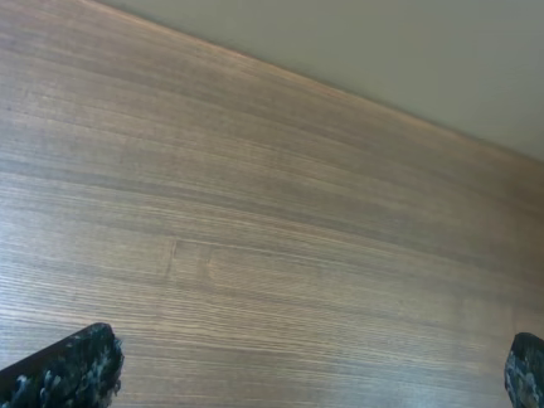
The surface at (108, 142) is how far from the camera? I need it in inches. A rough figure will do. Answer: approximately 18 inches
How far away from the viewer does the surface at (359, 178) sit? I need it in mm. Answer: approximately 558 millimetres
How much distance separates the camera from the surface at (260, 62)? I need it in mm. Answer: approximately 579 millimetres
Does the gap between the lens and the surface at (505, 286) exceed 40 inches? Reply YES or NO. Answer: NO
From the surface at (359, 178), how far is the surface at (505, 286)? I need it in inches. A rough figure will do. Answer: approximately 11 inches
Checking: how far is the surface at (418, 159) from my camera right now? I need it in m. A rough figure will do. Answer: approximately 0.61 metres
